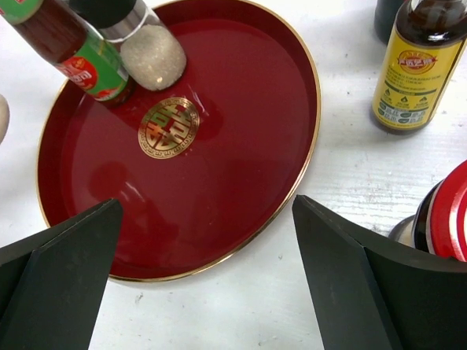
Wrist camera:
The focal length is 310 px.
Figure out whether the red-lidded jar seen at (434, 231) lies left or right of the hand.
Right, as far as I can tell.
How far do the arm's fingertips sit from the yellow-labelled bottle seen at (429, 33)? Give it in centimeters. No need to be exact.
14 cm in a straight line.
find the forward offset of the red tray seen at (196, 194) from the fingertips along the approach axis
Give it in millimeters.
77 mm or so.
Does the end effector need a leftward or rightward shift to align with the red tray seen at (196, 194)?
It's left for the red tray seen at (196, 194).
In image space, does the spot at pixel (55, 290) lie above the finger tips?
No.
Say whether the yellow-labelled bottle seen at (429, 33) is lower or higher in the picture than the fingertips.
In the picture, the yellow-labelled bottle seen at (429, 33) appears higher than the fingertips.
